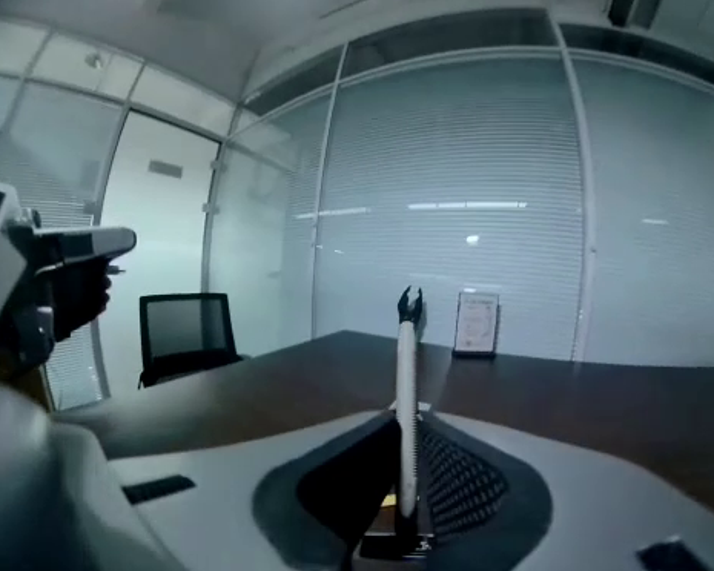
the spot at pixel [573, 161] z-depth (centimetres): 61.9
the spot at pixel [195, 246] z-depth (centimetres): 189.7
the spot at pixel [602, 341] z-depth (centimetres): 56.2
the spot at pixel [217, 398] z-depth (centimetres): 45.7
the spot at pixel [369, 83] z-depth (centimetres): 112.2
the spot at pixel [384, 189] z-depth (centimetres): 106.2
